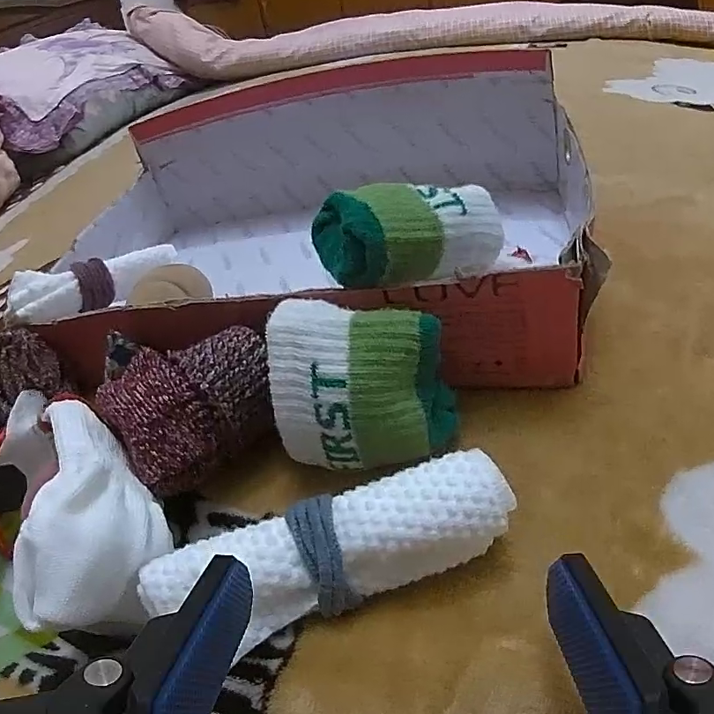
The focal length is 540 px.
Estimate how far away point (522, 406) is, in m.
0.19
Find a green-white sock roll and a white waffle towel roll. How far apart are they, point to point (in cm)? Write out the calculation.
Green-white sock roll: at (374, 234), depth: about 15.9 cm
White waffle towel roll: at (403, 528), depth: about 13.7 cm
Difference across the image: about 8.5 cm
Depth difference = 15.9 - 13.7 = 2.2 cm
Distance = sqrt(difference across the image^2 + depth difference^2) = sqrt(8.5^2 + 2.2^2) = 8.8 cm
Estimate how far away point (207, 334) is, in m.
0.20
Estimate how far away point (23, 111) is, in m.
0.72
